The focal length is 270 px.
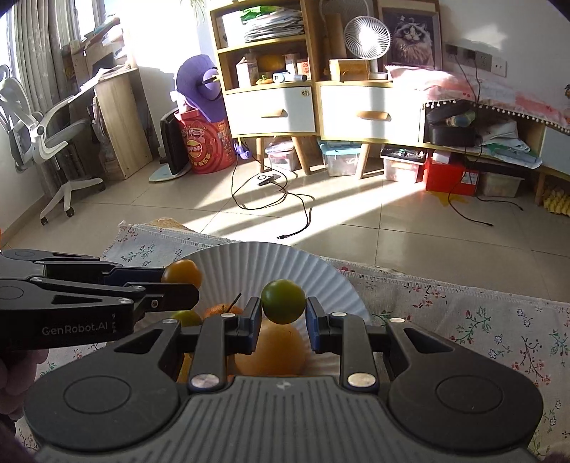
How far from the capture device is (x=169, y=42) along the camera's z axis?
1.104 m

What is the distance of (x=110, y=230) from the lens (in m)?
1.044

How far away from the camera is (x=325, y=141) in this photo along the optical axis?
102.8cm

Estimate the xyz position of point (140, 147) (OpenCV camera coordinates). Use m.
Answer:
(-0.971, -0.648, 1.552)

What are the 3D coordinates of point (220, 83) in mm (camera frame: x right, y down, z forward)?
(-266, -676, 968)

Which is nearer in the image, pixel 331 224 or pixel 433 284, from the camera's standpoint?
pixel 433 284

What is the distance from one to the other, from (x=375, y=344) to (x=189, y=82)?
1203 millimetres

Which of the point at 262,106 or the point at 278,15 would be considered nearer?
the point at 278,15

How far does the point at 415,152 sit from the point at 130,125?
1667 millimetres

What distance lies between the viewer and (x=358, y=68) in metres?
0.758

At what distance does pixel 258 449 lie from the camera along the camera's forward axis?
35mm

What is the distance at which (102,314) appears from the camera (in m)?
0.091

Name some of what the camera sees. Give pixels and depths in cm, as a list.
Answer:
- large pale orange fruit (273,351): 15.6 cm
- small fan (367,36): 72.2 cm
- green fruit (283,301): 14.1 cm

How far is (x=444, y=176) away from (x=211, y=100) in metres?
1.023

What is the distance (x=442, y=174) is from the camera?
85.7cm

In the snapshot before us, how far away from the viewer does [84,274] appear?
5.66 inches

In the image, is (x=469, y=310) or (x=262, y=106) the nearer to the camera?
(x=469, y=310)

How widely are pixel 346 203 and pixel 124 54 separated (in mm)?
1740
